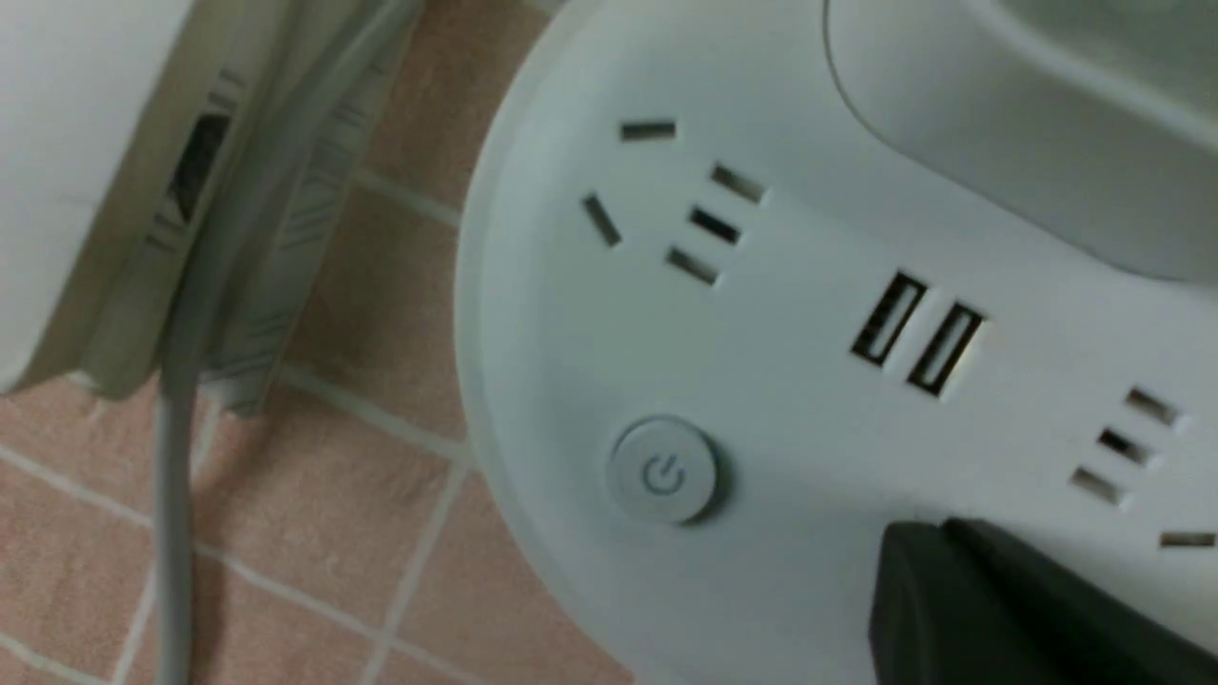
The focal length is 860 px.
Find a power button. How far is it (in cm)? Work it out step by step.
Location: (661, 464)
Opposite edges: (610, 470), (716, 470)
Span in pixels = 716 - 610 = 106 px
True span: about 1.6 cm
Distance from the camera = focal length * true span / span in pixels = 860 * 1.6 / 106 = 13.0 cm
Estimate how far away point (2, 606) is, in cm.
17.7
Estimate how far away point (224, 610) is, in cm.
17.2
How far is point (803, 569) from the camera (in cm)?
12.9
